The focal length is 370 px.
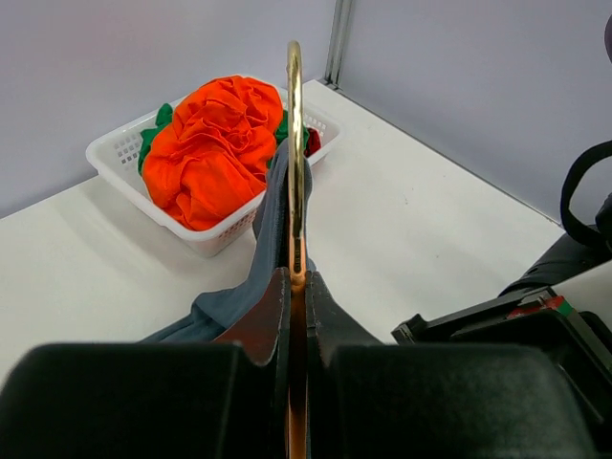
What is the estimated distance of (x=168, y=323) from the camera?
49.7 centimetres

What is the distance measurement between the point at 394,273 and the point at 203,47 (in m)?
0.515

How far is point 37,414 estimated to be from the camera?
30mm

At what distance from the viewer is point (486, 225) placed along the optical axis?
2.215ft

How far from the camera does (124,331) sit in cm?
48.5

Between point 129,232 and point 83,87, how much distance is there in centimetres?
22.6

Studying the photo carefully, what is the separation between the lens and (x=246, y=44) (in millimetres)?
724

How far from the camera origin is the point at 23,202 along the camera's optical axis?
1.930ft

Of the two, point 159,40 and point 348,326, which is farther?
point 159,40

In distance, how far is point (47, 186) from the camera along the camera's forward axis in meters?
0.603

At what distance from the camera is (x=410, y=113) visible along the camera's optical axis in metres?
0.877

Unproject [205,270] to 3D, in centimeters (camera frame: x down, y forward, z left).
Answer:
(5.5, 55.5, 15.2)

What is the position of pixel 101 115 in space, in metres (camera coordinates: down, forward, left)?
(-0.190, 0.596, 0.332)

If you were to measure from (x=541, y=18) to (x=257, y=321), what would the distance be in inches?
29.97

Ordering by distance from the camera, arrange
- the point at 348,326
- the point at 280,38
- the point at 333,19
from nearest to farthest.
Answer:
the point at 348,326 < the point at 280,38 < the point at 333,19

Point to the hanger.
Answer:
(294, 143)

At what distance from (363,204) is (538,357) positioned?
647 millimetres

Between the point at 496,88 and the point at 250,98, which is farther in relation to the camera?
the point at 496,88
